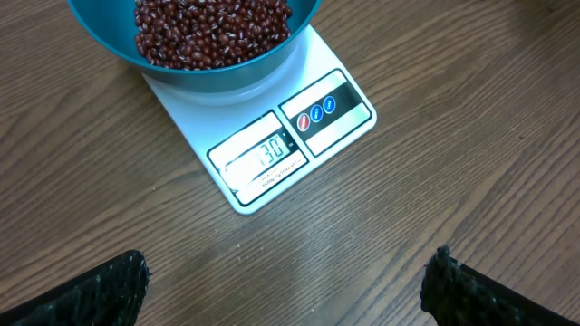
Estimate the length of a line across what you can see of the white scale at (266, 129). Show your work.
Real size ≈ 15.1 cm
Edge pixels: (193, 148), (333, 52)
Apparent size = √((333 − 193)² + (148 − 52)²) = 170 px
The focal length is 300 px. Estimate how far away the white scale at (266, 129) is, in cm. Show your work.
Distance from the camera = focal length × real size / apparent size = 300 × 15.1 / 170 = 26.6 cm
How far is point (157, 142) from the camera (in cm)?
26.0
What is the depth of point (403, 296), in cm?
24.8
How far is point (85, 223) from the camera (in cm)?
24.1
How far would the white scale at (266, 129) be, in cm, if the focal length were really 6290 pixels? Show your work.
Distance from the camera = focal length × real size / apparent size = 6290 × 15.1 / 170 = 558.7 cm
